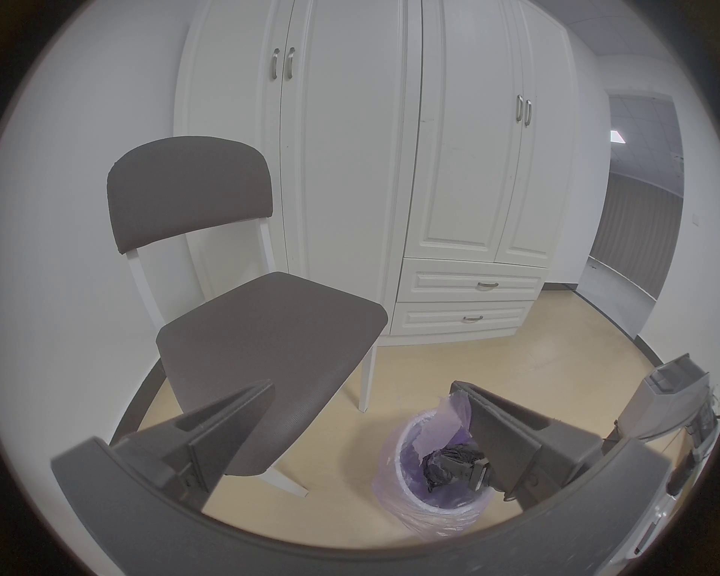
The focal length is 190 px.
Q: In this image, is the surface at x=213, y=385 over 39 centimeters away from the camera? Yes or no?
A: no
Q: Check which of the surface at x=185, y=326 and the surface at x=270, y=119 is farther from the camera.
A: surface at x=270, y=119
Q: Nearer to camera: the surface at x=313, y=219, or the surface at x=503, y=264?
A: surface at x=313, y=219
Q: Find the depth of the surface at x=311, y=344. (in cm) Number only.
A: 30.3
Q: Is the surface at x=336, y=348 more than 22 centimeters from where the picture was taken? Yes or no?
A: yes
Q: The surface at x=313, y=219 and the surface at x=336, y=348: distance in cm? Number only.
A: 43.4
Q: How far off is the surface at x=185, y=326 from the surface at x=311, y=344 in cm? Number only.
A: 27.3
